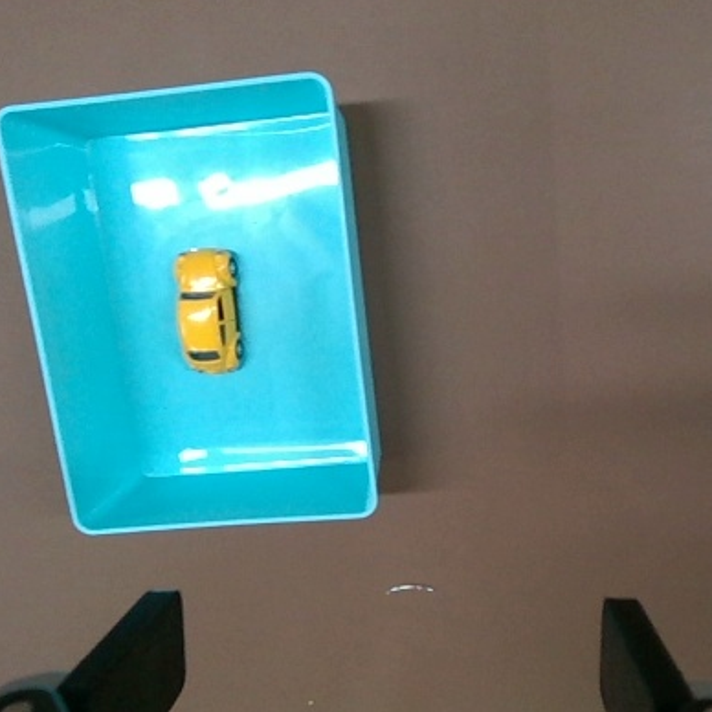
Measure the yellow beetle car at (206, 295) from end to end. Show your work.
Physical size ≈ 10.2 cm
Opposite edges: (204, 250), (211, 373)
Apparent size = √((211 - 204)² + (373 - 250)²) = 123 px
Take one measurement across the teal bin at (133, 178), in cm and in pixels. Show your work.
Physical size ≈ 32.4 cm
Opposite edges: (165, 90), (213, 523)
Apparent size = √((213 - 165)² + (523 - 90)²) = 436 px
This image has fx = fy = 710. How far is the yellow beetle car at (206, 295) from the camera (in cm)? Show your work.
Depth = focal length · physical size / apparent size = 710 · 10.2 / 123 = 58.9 cm
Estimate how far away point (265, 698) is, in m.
0.690
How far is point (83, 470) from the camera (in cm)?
56.6
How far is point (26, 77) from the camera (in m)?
0.582
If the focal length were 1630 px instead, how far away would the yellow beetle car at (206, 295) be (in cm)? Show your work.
Depth = focal length · physical size / apparent size = 1630 · 10.2 / 123 = 135.2 cm
